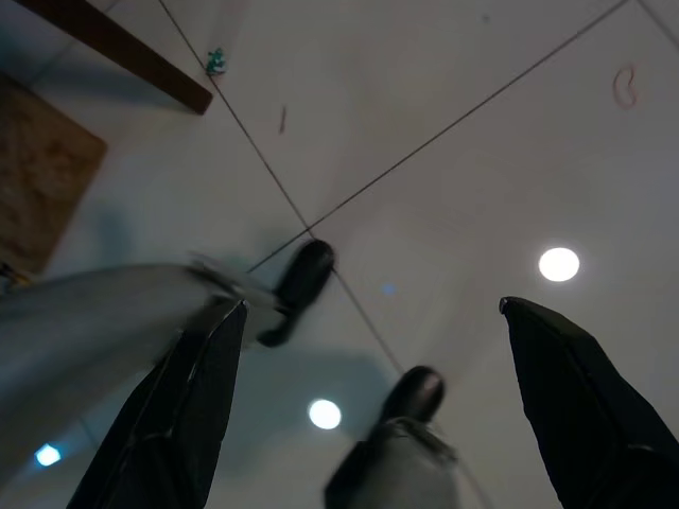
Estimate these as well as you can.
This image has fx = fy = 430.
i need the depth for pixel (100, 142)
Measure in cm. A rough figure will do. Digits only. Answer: 81
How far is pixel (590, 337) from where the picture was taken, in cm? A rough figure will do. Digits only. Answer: 9
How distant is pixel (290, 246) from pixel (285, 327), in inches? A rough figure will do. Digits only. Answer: 5
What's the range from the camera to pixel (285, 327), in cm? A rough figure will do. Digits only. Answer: 65
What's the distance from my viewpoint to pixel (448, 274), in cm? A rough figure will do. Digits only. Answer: 63
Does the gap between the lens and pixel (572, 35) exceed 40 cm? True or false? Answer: True.
